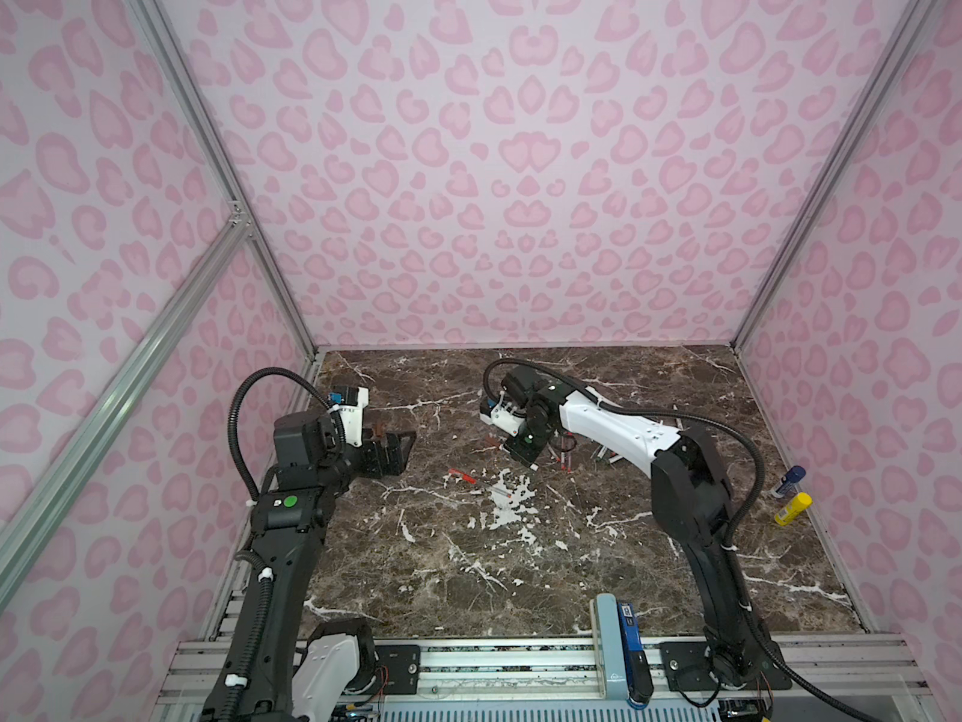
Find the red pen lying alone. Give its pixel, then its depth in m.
(453, 471), 0.987 m
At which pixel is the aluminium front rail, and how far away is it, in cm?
(451, 668), 76.0 cm
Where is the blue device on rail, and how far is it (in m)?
(633, 655), 0.726 m
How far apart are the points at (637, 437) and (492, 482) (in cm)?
44.6
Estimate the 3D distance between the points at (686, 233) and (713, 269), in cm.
13.6
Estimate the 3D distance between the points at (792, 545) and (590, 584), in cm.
40.9
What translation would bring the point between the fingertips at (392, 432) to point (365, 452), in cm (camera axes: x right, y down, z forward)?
-1.7, 1.9, -10.0
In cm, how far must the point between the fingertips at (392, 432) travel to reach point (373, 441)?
11.2
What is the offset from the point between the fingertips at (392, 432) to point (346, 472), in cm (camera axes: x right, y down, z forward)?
-3.3, 4.3, -13.4
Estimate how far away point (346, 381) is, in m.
1.17
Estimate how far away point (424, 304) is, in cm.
116.7
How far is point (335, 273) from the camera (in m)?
1.09
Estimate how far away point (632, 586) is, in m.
0.84
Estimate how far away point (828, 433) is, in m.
0.96
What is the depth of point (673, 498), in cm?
54.6
